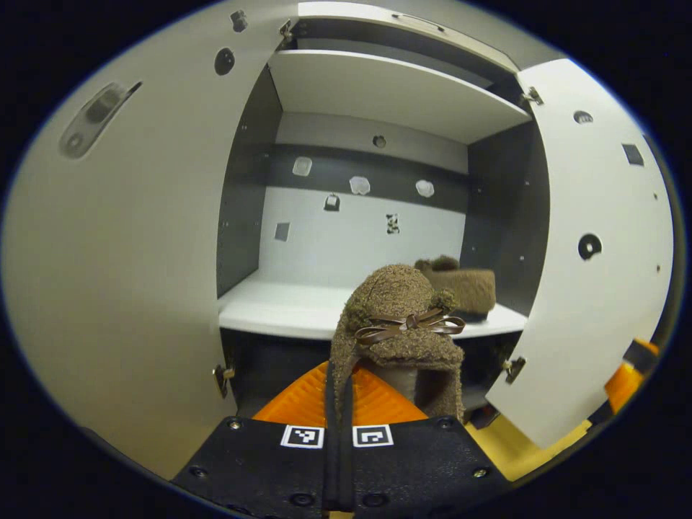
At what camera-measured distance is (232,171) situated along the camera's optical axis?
259mm

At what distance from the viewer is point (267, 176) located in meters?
0.45

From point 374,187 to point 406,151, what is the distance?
0.430 ft

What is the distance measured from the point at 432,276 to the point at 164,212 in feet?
1.19

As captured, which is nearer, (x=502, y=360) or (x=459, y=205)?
(x=502, y=360)

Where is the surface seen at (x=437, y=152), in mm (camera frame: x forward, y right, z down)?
(476, 227, -298)

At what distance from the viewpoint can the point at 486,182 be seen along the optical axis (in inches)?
16.70

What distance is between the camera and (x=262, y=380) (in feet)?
1.06

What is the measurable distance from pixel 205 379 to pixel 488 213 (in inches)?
22.63

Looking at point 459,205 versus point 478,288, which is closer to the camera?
point 478,288

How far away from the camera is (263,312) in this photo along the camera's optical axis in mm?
255

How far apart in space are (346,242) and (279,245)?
0.15 m

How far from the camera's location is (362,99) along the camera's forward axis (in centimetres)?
36.5

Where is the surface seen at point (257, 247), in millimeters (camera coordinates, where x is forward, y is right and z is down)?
(475, -192, -30)

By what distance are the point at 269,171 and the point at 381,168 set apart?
0.816ft

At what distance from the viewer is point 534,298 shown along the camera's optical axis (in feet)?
0.90

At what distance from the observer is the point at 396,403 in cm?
8.8

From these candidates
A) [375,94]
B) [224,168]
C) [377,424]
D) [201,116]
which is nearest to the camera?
[377,424]

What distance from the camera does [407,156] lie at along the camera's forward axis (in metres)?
0.47

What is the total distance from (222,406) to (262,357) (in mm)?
196

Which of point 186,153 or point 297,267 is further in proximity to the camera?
point 297,267

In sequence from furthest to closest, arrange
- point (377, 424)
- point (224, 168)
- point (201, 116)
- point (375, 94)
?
point (375, 94) → point (224, 168) → point (201, 116) → point (377, 424)

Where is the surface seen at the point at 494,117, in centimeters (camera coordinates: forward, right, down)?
(31.1, 30.9, -33.3)
